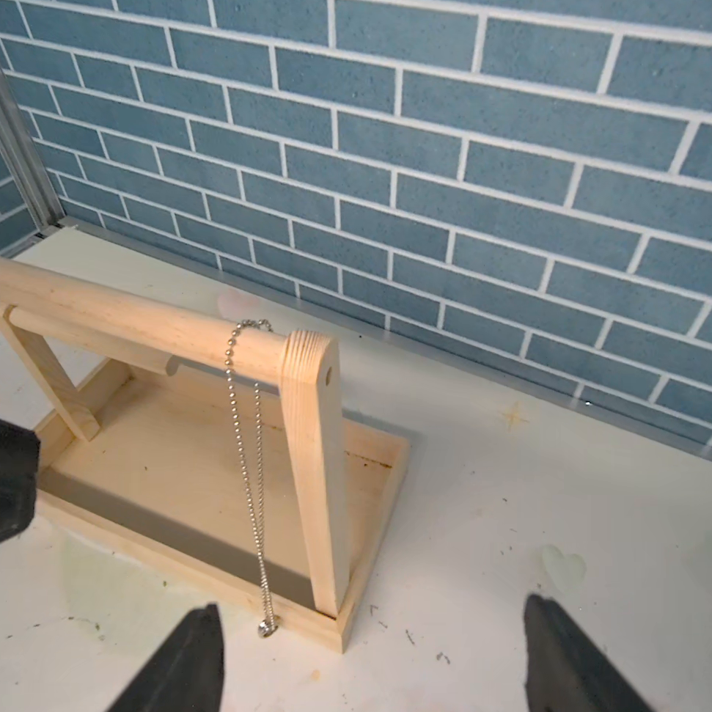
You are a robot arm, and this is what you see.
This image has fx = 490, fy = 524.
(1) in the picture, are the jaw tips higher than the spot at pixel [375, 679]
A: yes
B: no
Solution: A
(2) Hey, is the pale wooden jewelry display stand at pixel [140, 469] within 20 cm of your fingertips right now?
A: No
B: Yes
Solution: A
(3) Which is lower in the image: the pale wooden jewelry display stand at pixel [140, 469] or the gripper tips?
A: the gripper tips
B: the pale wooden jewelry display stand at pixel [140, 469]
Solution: A
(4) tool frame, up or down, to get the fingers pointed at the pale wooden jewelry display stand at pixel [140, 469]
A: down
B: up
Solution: A
